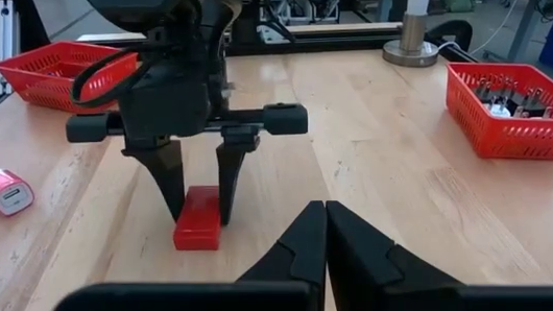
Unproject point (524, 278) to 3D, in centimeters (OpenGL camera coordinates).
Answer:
(18.4, -9.1, -24.2)

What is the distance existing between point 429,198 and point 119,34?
66.4 cm

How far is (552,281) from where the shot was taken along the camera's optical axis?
23.9 centimetres

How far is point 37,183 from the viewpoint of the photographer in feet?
1.14

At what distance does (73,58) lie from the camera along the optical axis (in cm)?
52.3

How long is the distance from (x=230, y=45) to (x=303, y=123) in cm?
43.1

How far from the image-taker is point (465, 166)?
35.1cm

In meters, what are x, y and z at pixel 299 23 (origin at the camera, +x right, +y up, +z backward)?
(0.138, 0.764, -1.956)

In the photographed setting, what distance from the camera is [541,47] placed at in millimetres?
2776

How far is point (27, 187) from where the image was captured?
1.026 ft

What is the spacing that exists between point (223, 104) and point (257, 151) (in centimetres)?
12.1

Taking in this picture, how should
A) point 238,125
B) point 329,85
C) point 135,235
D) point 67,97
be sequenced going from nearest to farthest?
point 238,125 → point 135,235 → point 67,97 → point 329,85

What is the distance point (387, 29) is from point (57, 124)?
24.00 inches

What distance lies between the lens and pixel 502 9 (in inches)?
141.75

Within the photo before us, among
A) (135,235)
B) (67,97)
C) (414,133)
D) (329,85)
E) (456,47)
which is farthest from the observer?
(456,47)

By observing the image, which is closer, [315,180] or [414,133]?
[315,180]

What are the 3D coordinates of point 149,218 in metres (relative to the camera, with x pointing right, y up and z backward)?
(-0.112, -0.056, -0.303)

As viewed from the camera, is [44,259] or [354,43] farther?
[354,43]

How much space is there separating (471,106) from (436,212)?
0.480 feet

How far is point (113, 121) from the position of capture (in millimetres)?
261

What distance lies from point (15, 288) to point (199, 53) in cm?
21.6

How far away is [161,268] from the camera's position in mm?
261

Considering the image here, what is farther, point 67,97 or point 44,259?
point 67,97
